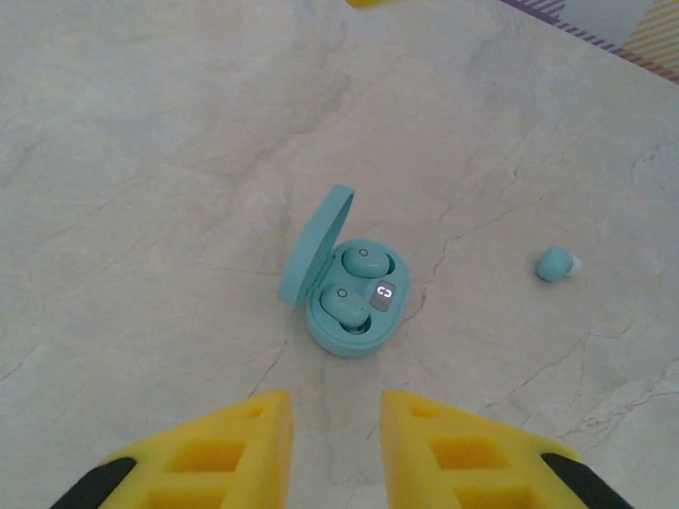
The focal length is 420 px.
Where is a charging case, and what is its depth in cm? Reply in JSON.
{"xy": [314, 267], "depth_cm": 16.6}
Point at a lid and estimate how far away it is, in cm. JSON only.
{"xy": [316, 241], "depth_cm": 15.6}
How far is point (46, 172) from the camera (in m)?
0.216
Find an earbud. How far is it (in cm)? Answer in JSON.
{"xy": [364, 262], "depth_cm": 18.5}
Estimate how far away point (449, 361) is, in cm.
19.0
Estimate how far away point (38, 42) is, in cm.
28.5
